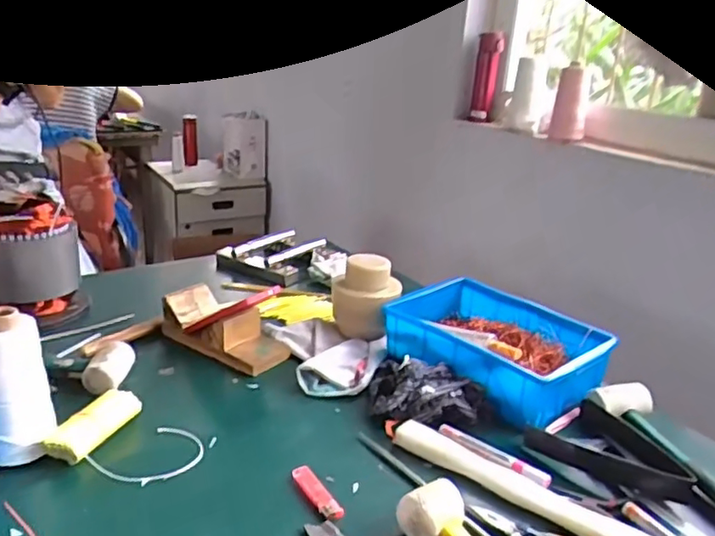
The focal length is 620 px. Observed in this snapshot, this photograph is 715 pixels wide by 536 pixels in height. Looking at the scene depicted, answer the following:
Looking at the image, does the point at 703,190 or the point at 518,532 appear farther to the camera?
the point at 703,190

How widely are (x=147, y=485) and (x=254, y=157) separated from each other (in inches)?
89.65

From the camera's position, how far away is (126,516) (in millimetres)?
615

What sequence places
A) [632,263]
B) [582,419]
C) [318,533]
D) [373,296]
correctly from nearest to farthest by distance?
[318,533] < [582,419] < [373,296] < [632,263]

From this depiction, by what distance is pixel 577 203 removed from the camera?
141.5 centimetres

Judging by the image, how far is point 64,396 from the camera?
2.681ft

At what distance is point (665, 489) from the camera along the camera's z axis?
2.277 ft

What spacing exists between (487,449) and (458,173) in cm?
118.8

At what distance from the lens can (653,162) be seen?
1.20 meters

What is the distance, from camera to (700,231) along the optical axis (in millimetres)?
1004

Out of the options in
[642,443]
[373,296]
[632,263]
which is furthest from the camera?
[632,263]

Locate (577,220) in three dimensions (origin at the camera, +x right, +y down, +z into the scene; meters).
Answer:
(0.508, -0.109, 1.419)

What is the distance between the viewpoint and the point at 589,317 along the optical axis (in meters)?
1.43

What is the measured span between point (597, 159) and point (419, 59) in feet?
2.98

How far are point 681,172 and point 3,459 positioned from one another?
1136mm

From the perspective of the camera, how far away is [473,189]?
177.0 cm

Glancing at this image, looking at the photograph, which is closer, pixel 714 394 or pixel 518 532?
pixel 518 532

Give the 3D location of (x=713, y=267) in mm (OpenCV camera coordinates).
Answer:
(552, -1, 954)

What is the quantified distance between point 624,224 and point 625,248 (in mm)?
50

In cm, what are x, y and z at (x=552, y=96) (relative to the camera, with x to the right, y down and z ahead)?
(44.7, -39.4, 141.1)

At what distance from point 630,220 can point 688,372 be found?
0.31 m

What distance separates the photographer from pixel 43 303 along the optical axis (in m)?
1.00
